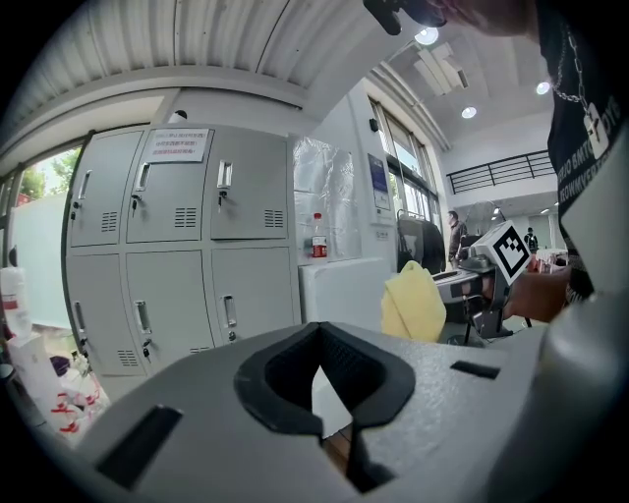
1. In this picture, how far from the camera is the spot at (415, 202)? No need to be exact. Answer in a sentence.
The camera sees the spot at (415, 202) at a depth of 113 inches.
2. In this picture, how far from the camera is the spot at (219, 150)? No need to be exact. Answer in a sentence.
The camera sees the spot at (219, 150) at a depth of 16 inches.
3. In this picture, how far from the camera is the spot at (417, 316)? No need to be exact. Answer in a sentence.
The camera sees the spot at (417, 316) at a depth of 6 inches.
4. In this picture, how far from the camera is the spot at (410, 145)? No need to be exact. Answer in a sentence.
The camera sees the spot at (410, 145) at a depth of 135 inches.
